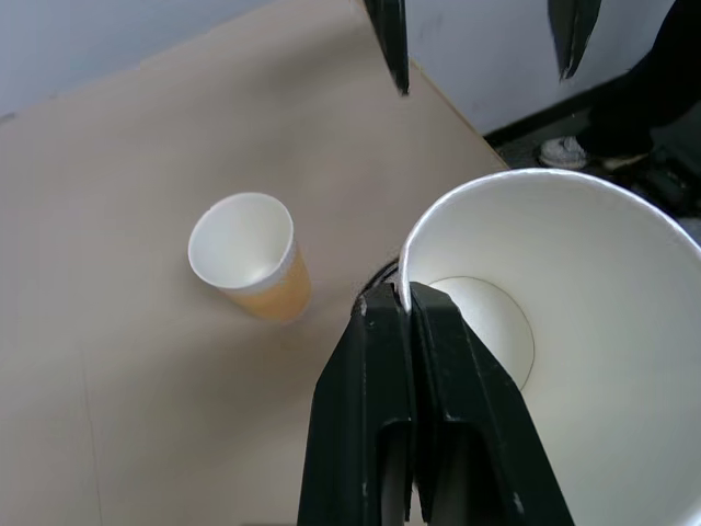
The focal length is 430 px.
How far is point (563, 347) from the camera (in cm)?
13.9
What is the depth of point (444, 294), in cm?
8.2
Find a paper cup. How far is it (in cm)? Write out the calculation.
Location: (242, 249)
Edges: (204, 215), (310, 288)
Size in the image = sqrt((310 - 204)^2 + (288 - 215)^2) = 129 px
Real size: about 9.4 cm
Distance = focal length * real size / size in the image = 430 * 9.4 / 129 = 31.3 cm
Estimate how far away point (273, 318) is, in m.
0.331
